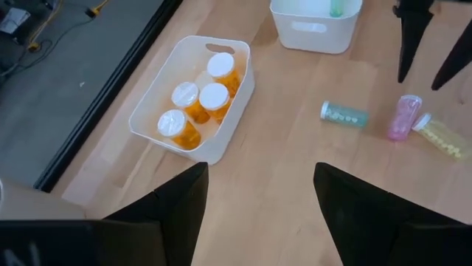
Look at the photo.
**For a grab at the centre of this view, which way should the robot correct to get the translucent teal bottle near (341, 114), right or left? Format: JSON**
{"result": "right"}

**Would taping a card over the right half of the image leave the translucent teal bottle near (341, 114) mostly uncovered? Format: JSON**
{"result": "no"}

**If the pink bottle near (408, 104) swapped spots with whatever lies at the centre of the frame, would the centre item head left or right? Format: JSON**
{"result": "right"}

